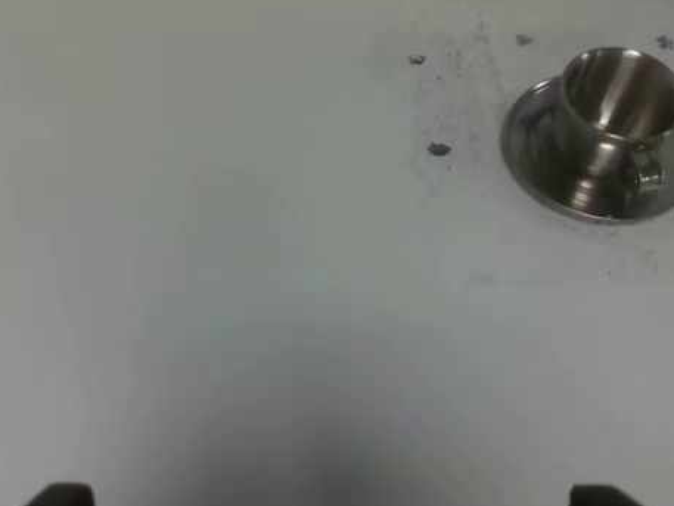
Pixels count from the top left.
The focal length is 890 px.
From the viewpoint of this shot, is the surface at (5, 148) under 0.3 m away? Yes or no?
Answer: No.
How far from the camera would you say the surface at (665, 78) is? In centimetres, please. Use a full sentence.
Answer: In this image, the depth of the surface at (665, 78) is roughly 42.5 cm.
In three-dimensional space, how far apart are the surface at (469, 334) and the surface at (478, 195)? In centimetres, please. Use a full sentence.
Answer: As the crow flies, the surface at (469, 334) to the surface at (478, 195) is 7.6 cm.
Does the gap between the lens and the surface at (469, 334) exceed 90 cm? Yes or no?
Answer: No.
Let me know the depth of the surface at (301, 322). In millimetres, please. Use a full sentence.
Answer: The surface at (301, 322) appears at a camera distance of 384 mm.
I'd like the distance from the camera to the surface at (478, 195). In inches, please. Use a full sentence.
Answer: The estimated depth of the surface at (478, 195) from the camera is 16.9 in.
